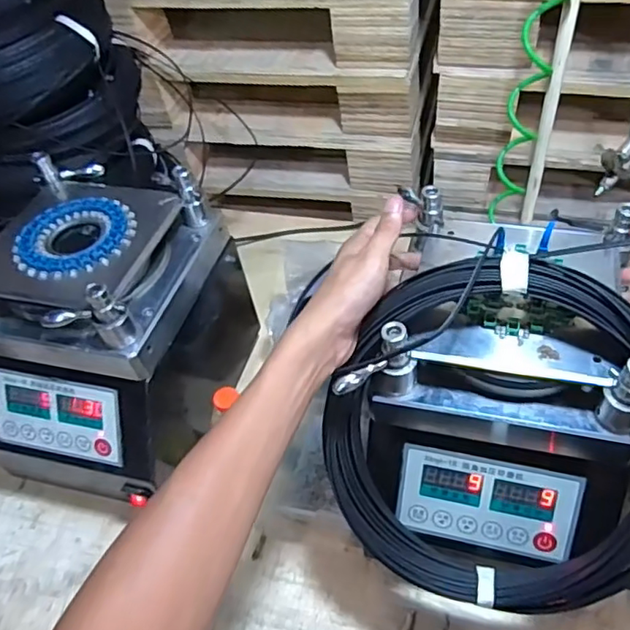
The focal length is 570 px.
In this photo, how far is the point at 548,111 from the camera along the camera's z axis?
781 mm

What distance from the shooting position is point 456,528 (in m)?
0.498

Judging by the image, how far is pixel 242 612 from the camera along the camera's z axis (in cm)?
59.8

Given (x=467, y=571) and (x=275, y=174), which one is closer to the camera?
(x=467, y=571)

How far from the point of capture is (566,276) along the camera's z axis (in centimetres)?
41.4

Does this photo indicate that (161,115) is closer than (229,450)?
No

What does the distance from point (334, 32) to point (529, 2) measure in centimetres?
28.5

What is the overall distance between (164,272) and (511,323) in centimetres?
36.1

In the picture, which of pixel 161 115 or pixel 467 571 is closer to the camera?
pixel 467 571

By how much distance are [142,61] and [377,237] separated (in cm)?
69.8

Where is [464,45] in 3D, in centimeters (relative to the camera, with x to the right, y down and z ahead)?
(22.0, -39.4, 82.4)

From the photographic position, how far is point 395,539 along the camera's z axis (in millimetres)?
481

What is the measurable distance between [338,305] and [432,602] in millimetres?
354

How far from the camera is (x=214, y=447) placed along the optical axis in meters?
0.370

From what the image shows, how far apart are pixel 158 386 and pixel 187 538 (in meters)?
0.408

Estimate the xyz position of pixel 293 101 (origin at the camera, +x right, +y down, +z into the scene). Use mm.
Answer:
(-38, -401, 1082)

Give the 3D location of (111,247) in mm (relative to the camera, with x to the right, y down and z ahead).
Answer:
(-198, -66, 580)

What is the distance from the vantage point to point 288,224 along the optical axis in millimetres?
999

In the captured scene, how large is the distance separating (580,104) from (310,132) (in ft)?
1.564

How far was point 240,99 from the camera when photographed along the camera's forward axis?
3.596 feet

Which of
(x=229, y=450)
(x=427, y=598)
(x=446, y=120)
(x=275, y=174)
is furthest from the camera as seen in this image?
(x=275, y=174)

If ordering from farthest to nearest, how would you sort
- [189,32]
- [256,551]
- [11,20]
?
[189,32]
[11,20]
[256,551]

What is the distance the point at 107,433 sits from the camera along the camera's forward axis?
0.595m
